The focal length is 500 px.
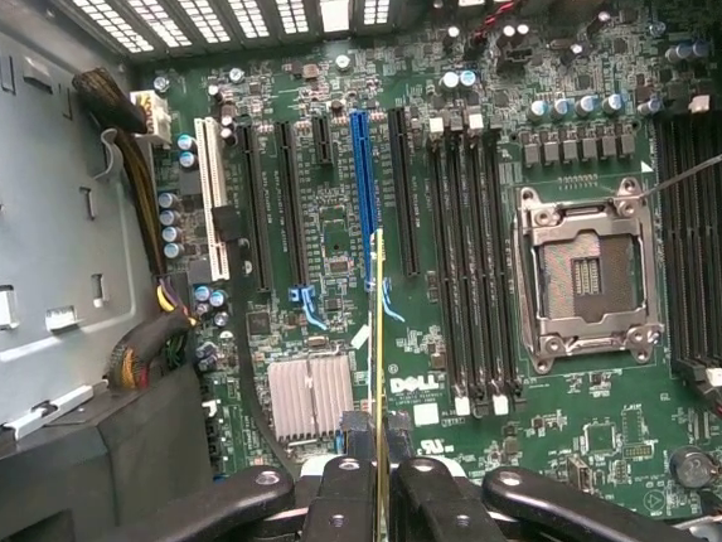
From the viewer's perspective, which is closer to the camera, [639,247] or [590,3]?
[590,3]

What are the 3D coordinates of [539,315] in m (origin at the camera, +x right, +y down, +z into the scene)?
(0.098, 0.024, 0.274)

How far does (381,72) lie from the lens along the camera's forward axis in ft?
0.883

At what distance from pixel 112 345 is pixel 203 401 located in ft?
0.236

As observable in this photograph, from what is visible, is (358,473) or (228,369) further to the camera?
(228,369)

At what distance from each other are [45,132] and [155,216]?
82 mm

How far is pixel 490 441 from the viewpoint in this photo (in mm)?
280

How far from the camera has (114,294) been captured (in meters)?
0.227

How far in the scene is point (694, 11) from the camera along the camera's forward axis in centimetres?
27.0

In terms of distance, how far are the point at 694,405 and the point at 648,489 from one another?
0.054 meters

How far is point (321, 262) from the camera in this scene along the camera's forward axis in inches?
10.80

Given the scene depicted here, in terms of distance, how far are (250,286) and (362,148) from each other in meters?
0.097

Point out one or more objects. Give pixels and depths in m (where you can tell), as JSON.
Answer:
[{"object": "ram", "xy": [378, 339]}, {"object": "motherboard", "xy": [324, 214], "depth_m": 0.273}]

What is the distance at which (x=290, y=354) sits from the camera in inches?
10.88

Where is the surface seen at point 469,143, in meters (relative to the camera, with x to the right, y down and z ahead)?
(0.058, -0.069, 0.267)

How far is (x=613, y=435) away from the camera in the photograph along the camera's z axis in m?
0.280

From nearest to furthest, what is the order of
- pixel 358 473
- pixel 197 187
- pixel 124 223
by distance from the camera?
pixel 358 473
pixel 124 223
pixel 197 187

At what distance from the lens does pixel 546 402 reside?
0.279 metres
